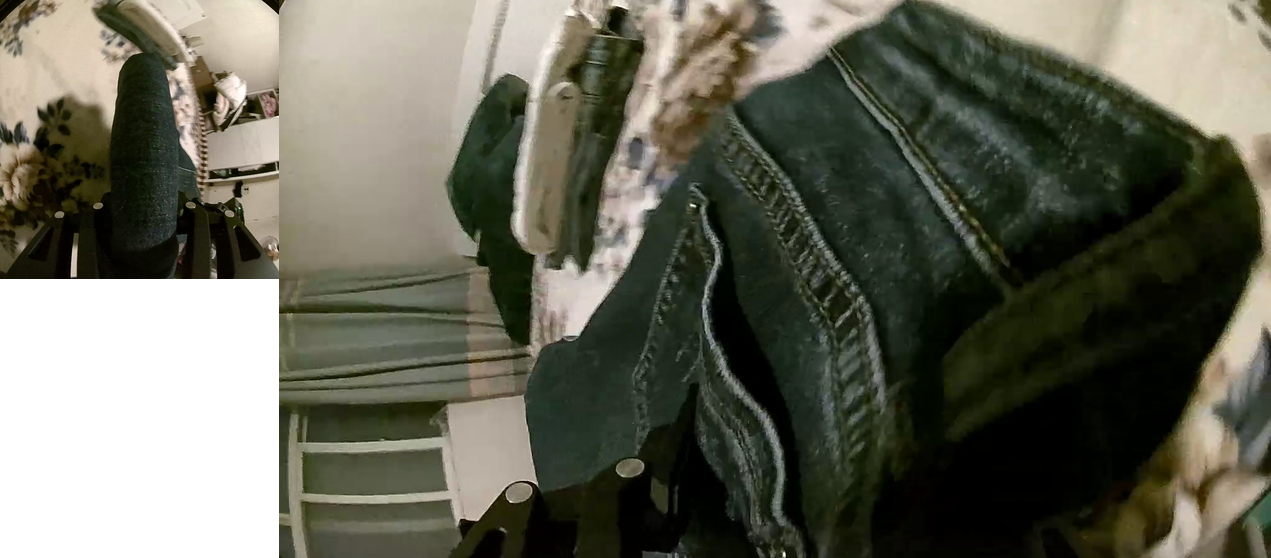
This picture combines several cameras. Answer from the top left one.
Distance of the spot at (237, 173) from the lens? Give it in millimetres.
approx. 1674 mm
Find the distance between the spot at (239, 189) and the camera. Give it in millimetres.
approx. 1699 mm
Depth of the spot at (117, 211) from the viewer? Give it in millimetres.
approx. 59 mm
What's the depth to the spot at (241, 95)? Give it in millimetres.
approx. 1154 mm
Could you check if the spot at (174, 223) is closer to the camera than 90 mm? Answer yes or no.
yes
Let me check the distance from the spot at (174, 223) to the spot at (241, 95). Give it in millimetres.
approx. 1719 mm
